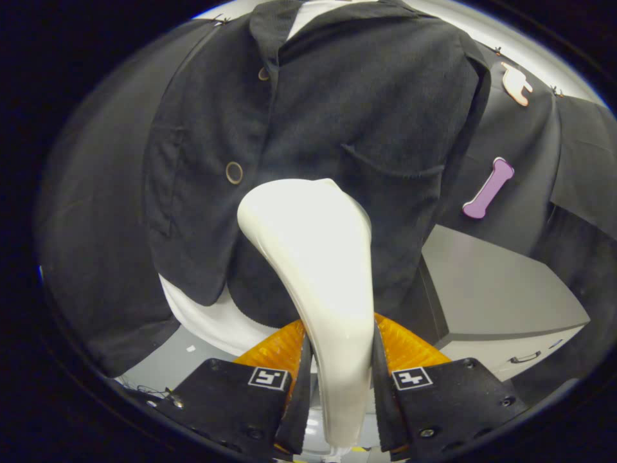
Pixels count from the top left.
Which of pixel x=274, y=296 and pixel x=448, y=232 is the camera farther from? pixel x=448, y=232
